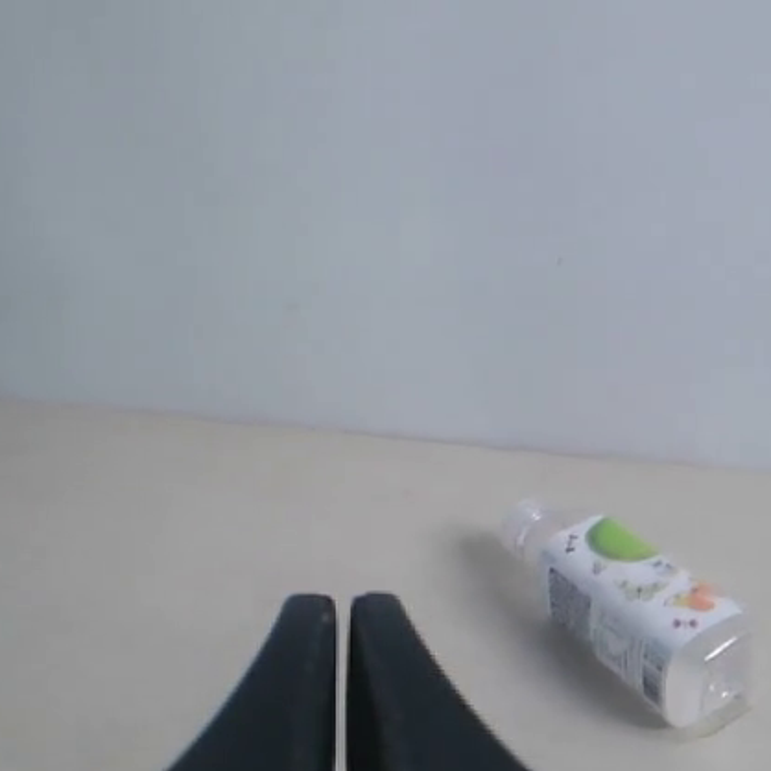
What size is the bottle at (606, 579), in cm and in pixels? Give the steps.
True size ≈ 17.5 cm
Opposite edges: (522, 504), (747, 704)
Apparent size = √((747 − 522)² + (704 − 504)²) = 301 px
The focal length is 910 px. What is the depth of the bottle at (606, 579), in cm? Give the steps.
Distance from the camera = focal length × true size / apparent size = 910 × 17.5 / 301 = 52.9 cm
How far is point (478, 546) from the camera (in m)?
0.655
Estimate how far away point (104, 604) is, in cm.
67.1
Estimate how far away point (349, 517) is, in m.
0.710
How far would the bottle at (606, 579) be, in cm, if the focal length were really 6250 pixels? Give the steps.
Distance from the camera = focal length × true size / apparent size = 6250 × 17.5 / 301 = 363.4 cm
